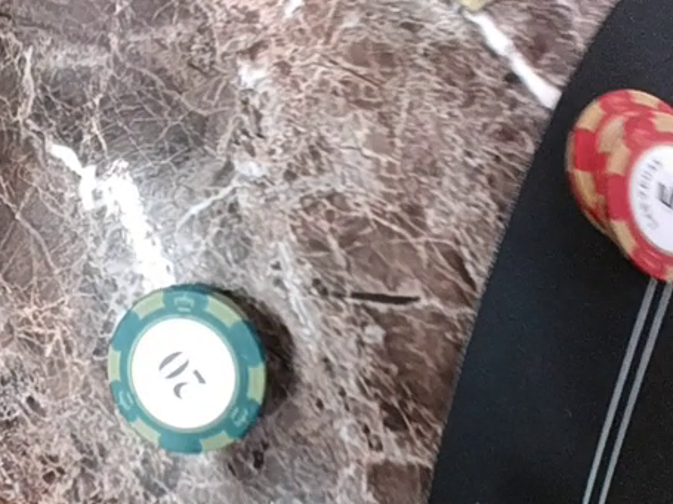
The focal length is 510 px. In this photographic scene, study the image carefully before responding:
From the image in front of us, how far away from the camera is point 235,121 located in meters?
0.126

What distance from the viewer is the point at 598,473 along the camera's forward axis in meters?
0.115

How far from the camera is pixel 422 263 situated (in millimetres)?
122

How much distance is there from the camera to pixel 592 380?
0.117 metres

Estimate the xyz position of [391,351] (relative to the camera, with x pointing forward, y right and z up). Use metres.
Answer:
(0.122, 0.014, -0.024)

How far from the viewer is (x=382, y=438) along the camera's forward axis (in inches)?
4.77

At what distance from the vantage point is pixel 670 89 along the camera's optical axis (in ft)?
0.387

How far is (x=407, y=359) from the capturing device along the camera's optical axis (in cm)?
12.2

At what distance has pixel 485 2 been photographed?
0.119 meters

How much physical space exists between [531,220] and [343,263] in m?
0.048

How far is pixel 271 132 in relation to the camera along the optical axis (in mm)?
126

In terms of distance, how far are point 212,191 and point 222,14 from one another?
51 millimetres

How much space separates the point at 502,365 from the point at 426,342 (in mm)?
20

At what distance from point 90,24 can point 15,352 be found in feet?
0.332

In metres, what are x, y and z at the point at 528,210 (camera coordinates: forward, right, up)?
(0.119, 0.047, 0.011)

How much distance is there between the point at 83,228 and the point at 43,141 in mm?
31

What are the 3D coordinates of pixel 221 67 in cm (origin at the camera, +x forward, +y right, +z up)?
(12.7, -3.0, 5.0)

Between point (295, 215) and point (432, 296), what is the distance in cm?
3.9
